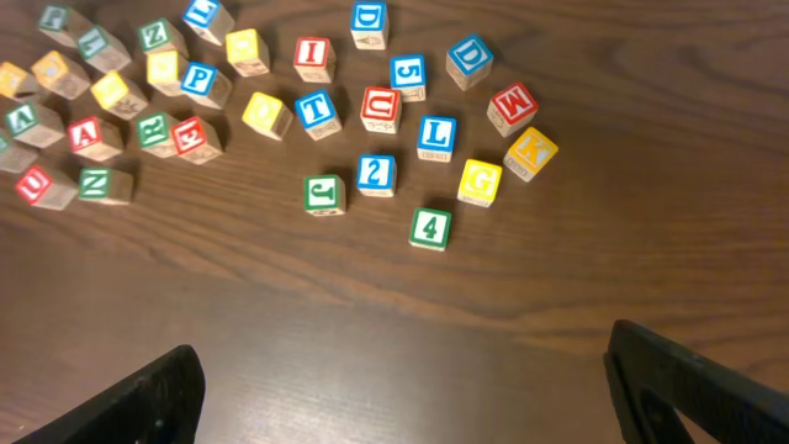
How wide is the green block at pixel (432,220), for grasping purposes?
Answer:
3.0 cm
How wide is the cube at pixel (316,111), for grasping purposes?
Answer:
3.2 cm
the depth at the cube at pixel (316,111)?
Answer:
35.8 cm
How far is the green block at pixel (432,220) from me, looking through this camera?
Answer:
33.2 cm
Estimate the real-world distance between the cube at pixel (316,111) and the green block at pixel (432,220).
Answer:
14.2 cm
